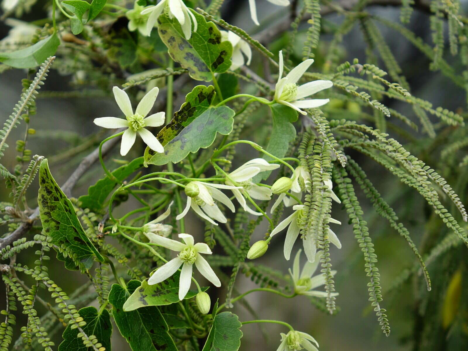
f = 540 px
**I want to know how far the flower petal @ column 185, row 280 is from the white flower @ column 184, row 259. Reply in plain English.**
It's about 0.3 inches.

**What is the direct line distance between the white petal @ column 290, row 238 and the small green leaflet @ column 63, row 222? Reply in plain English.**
Roughly 3.1 inches.

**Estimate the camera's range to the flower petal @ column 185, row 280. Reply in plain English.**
I'd estimate 7.2 inches.

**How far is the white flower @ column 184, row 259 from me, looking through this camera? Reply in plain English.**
Somewhere near 7.2 inches.

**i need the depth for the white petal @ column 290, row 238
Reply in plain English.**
7.6 inches from the camera.

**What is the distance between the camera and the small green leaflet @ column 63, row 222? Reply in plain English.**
I'd estimate 7.3 inches.

